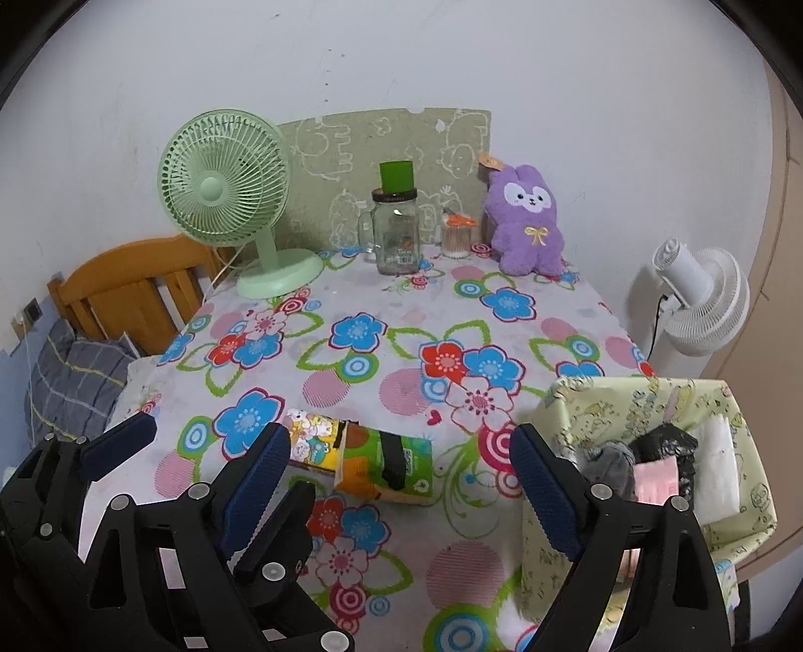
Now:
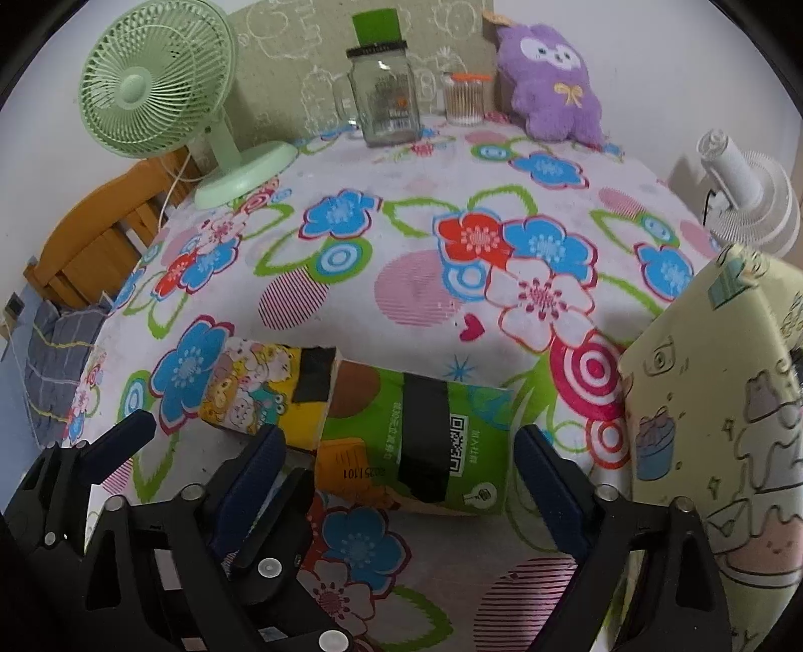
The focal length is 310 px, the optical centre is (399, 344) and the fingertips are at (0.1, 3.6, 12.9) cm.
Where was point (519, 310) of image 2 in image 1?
[464, 409]
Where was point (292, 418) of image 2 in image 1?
[333, 455]
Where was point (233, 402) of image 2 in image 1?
[295, 444]
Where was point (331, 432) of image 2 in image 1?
[349, 455]
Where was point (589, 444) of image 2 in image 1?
[497, 484]
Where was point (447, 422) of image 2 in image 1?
[402, 452]
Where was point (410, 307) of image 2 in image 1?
[400, 403]
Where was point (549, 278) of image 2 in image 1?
[487, 389]
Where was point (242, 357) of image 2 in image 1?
[299, 420]
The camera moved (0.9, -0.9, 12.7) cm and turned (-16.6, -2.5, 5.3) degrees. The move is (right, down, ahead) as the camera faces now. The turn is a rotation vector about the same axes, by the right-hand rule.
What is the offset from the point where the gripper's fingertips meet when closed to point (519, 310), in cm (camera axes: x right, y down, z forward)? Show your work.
Match in image 1: (464, 409)
Lens distortion: too large to triangulate
Depth ≈ 16.7 cm
Right of the camera ≈ 6.9 cm
Down from the camera ≈ -1.9 cm
Offset = (right, down, depth) − fingertips = (6.9, -1.9, 16.7) − (0.1, 3.6, 12.9) = (6.8, -5.5, 3.8) cm
Would the fingertips close on that exact spot? no
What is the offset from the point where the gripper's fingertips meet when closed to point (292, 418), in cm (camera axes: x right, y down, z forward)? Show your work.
Match in image 1: (333, 455)
Lens distortion: small
Without the rotation = (333, 455) rotated by (16.6, 2.5, -5.3) degrees = (356, 365)
Parallax in x = 356 − 292 = 64 px
Pixels from centre = 356 − 399 = -43 px
Depth = (focal length × move right − pixels from centre × move ahead) / parallax = (310 × 0.9 − (-43) × 12.7) / 64 = (279 − (-546.1)) / 64 = 825.1 / 64 = 12.9 cm
Right of the camera ≈ -4.7 cm
Down from the camera ≈ 3.3 cm
Offset = (right, down, depth) − fingertips = (-4.7, 3.3, 12.9) − (0.1, 3.6, 12.9) = (-4.8, -0.3, 0.0) cm
Would the fingertips close on that exact spot? maybe
